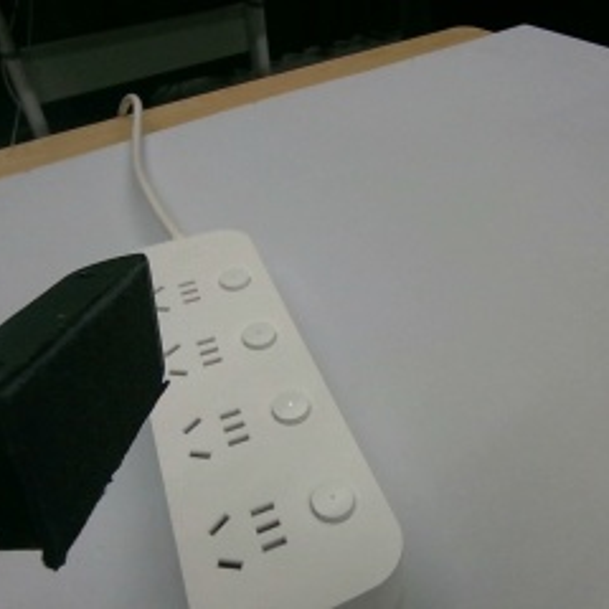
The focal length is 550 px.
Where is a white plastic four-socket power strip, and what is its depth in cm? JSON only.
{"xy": [288, 531], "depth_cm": 17.8}
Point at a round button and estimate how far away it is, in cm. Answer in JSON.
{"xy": [290, 407], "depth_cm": 21.3}
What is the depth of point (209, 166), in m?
0.429
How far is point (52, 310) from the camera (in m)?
0.078
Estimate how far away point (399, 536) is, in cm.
17.7
